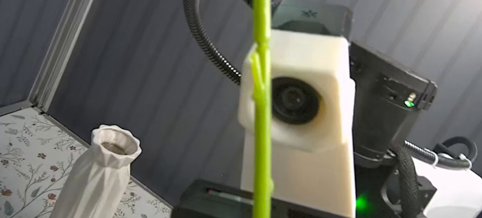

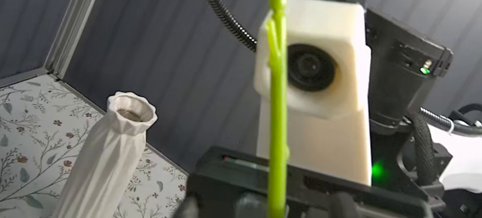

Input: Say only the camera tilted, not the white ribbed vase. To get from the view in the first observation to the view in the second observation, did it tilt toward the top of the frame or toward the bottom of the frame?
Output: Toward the bottom of the frame.
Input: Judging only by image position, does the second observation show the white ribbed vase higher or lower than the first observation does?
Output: Higher.
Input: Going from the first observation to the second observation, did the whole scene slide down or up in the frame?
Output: Up.
